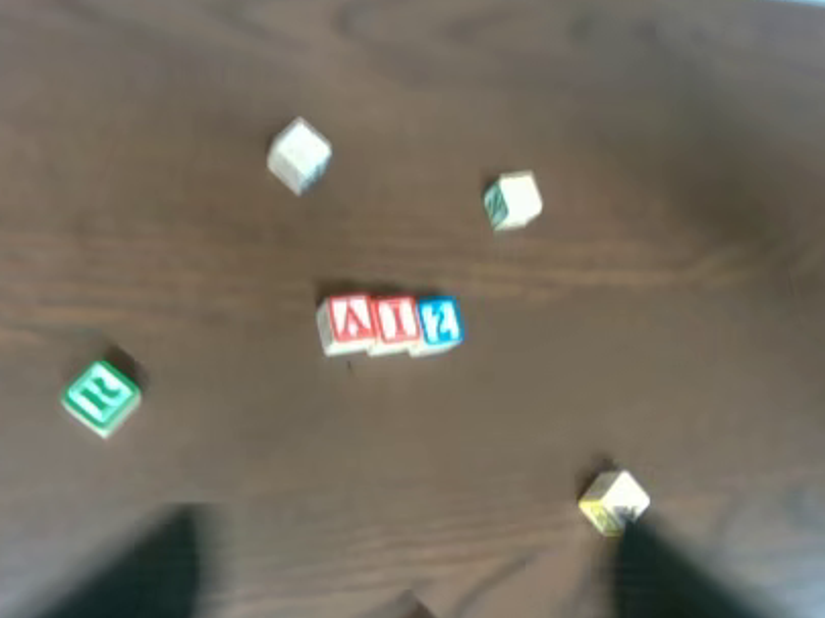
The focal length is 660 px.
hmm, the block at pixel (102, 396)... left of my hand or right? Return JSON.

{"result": "left"}

